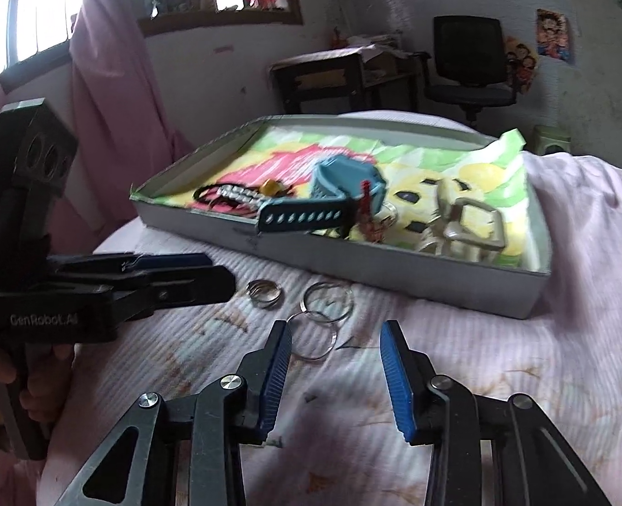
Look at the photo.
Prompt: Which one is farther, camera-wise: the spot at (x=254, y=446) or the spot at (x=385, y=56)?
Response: the spot at (x=385, y=56)

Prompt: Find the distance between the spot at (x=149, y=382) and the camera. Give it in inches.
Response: 4.5in

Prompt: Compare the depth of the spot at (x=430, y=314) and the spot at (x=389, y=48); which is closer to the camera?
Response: the spot at (x=430, y=314)

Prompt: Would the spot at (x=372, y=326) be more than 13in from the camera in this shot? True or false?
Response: false

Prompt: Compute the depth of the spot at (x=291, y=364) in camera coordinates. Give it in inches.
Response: 5.3in

